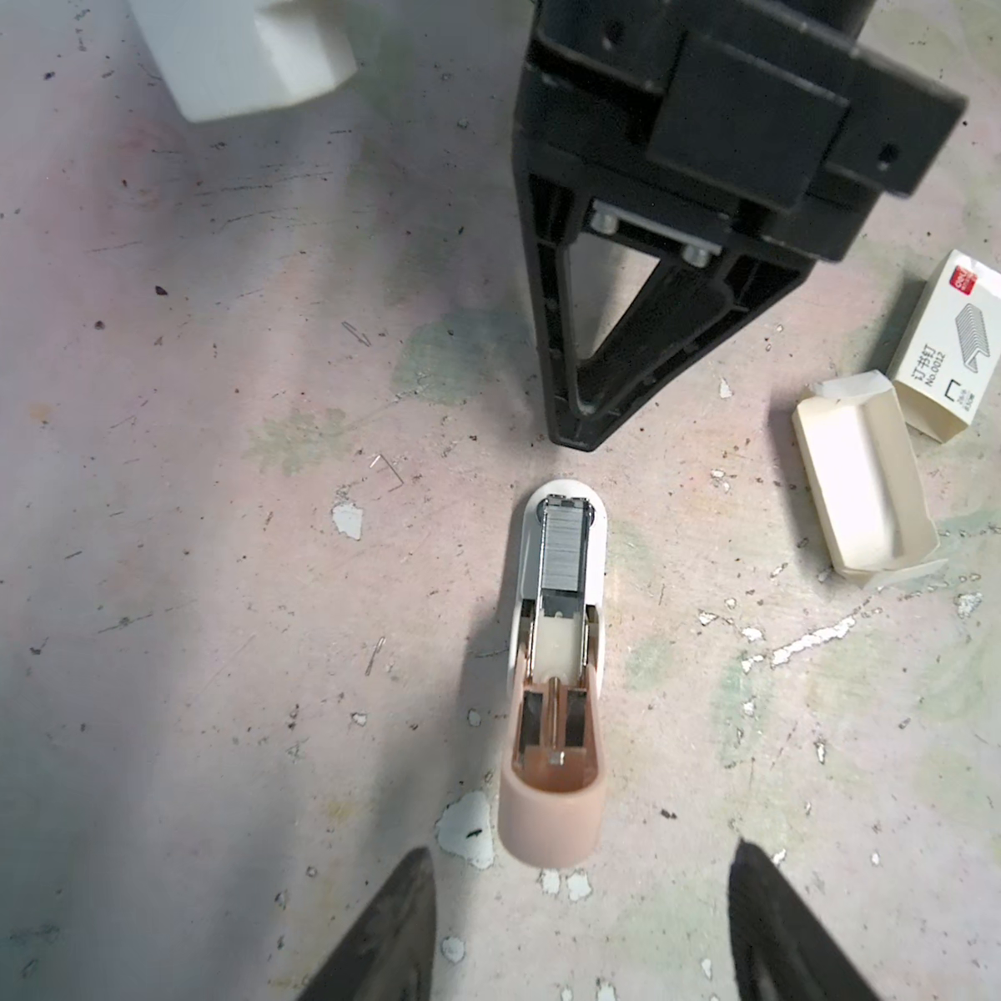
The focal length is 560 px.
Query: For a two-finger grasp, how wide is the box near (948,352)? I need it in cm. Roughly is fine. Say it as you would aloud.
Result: three centimetres
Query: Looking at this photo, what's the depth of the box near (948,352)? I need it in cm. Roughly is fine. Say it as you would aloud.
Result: nineteen centimetres
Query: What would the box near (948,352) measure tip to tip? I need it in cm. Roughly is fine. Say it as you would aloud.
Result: six centimetres
